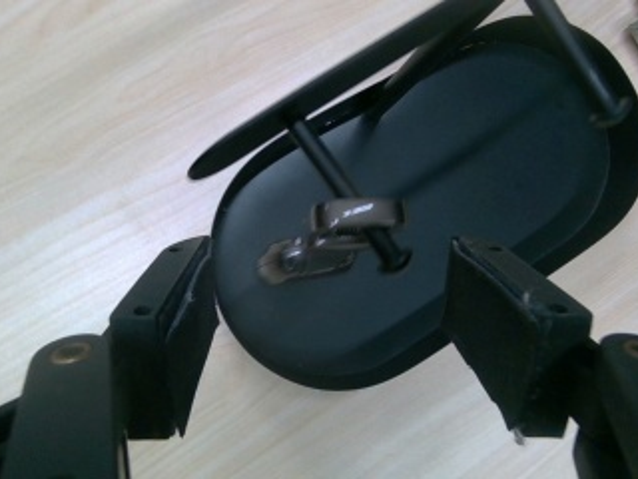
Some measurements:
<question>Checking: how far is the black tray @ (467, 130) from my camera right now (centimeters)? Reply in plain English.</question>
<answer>Measured from the camera, the black tray @ (467, 130) is 29.7 centimeters away.</answer>
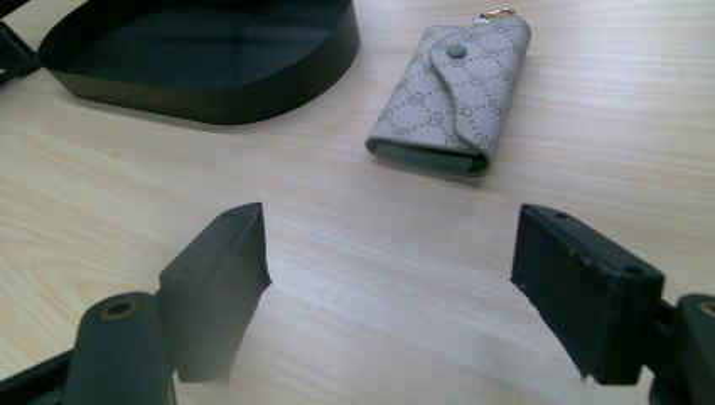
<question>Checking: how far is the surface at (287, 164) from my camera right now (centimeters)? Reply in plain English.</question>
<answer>Measured from the camera, the surface at (287, 164) is 21.4 centimeters away.</answer>
